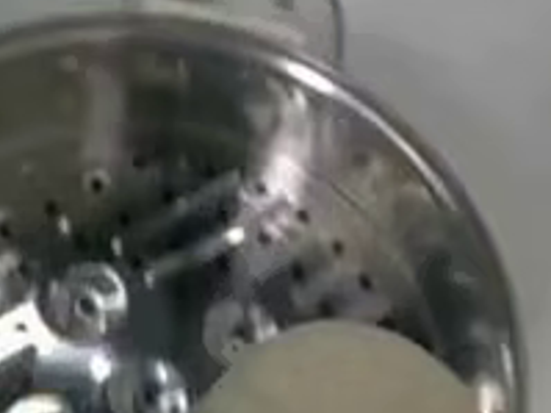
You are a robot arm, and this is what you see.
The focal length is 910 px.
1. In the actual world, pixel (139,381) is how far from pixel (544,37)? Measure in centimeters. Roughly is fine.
49 centimeters
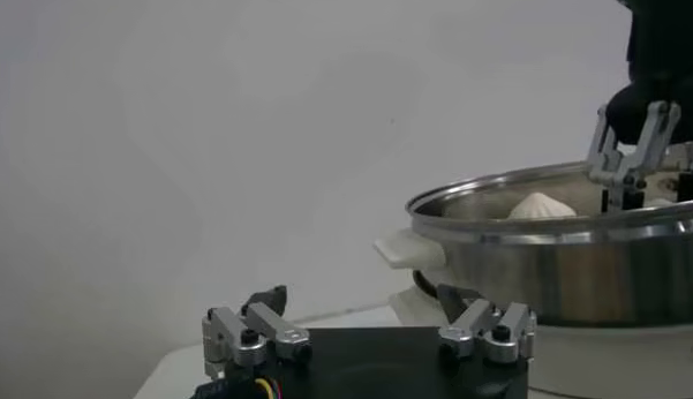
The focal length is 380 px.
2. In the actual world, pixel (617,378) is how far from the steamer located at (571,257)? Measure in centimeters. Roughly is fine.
9 centimeters
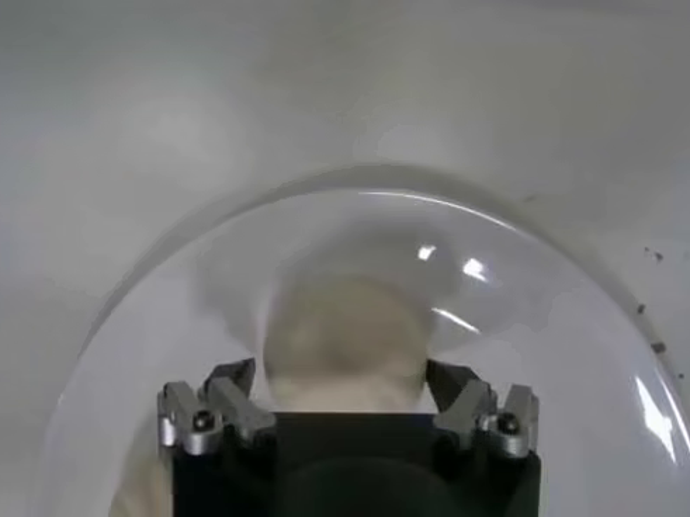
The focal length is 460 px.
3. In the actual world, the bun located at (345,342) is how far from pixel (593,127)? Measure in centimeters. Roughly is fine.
19 centimeters
